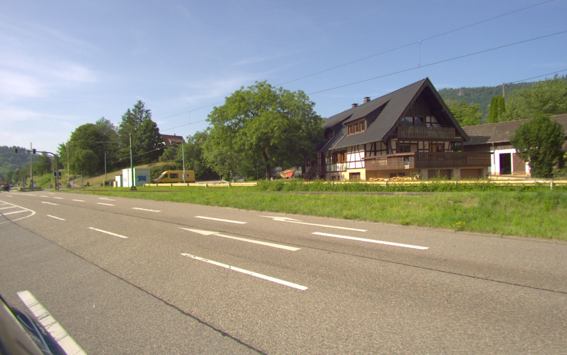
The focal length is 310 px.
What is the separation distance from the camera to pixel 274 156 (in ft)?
119

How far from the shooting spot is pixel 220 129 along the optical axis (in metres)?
36.8

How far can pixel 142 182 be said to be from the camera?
49891 mm

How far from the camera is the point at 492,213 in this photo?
821 centimetres

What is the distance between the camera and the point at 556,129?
23.8 m

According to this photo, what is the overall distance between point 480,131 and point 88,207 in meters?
34.5

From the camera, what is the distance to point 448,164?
26165 millimetres

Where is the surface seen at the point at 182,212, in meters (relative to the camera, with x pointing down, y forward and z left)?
(1.28, 11.88, 3.86)

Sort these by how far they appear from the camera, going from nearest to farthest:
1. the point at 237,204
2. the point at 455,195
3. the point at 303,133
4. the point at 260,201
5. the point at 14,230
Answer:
the point at 14,230 → the point at 455,195 → the point at 260,201 → the point at 237,204 → the point at 303,133

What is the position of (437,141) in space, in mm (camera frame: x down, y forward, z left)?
(-3440, 30839, -15291)

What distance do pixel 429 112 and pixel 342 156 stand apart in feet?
31.8

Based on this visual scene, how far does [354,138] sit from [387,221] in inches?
901

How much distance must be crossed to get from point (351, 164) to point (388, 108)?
6.51 metres

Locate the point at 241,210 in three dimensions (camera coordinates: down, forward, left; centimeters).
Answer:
(123, 1219, 165)

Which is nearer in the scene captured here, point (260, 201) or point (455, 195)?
point (455, 195)

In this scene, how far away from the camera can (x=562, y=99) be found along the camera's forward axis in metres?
44.0

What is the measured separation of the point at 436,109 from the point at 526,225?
25.2 metres

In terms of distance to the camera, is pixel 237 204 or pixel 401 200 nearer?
pixel 401 200

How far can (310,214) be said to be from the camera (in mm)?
10510

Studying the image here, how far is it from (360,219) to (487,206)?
11.3 feet

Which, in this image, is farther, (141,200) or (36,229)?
(141,200)

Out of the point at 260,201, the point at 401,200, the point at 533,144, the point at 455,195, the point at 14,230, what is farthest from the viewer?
the point at 533,144

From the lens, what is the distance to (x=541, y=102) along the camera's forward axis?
1762 inches
